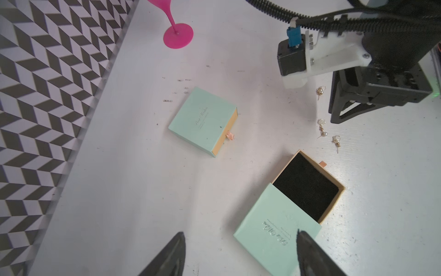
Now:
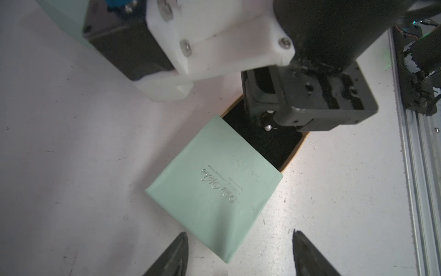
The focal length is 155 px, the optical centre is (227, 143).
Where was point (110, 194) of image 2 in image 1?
[210, 234]
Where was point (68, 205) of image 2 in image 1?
[191, 240]
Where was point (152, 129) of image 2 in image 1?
[227, 191]
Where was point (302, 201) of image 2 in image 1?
[344, 240]
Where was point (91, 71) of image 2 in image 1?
[191, 159]
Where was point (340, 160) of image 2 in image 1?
[380, 203]
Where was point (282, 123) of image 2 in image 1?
moved
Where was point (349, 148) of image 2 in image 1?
[390, 190]
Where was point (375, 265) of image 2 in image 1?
out of view
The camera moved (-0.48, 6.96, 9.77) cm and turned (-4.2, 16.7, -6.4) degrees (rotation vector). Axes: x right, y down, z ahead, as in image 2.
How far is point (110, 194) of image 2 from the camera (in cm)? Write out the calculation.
Match in image 1: (210, 234)
Lens distortion: small, but non-square pixels can throw off triangulation
Depth: about 14.9 cm
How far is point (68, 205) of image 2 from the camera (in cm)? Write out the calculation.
Match in image 1: (191, 240)
Lens distortion: small, but non-square pixels can throw off triangulation
Depth: about 14.0 cm
